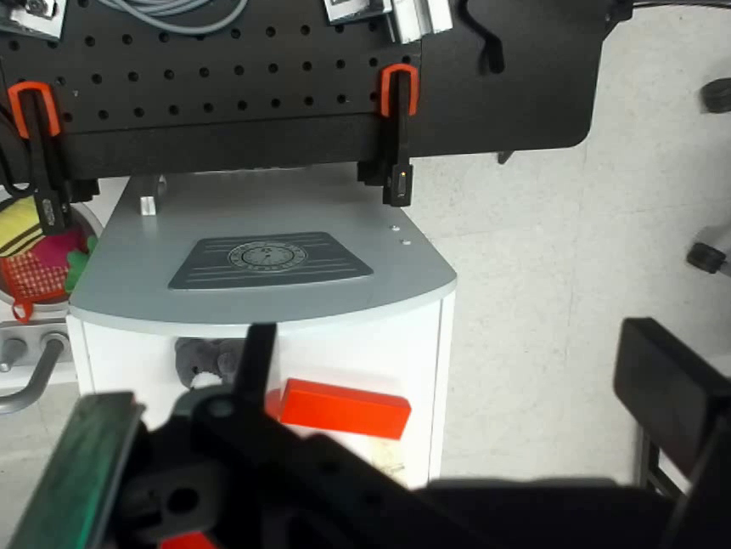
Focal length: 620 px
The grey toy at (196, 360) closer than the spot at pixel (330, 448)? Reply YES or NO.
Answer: NO
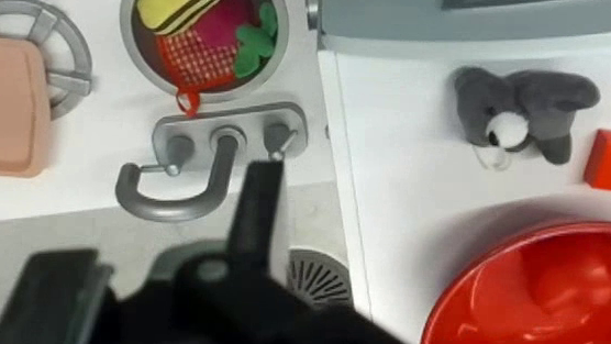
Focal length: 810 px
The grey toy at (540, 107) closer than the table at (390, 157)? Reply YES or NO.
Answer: YES
